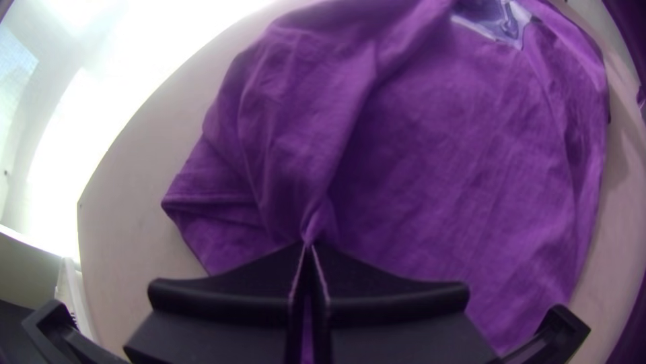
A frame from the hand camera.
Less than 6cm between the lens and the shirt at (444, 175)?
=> no
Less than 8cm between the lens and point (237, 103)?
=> no
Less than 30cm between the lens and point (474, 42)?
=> yes
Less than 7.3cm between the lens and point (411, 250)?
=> no
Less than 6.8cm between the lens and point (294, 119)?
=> no
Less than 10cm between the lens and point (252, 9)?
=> no
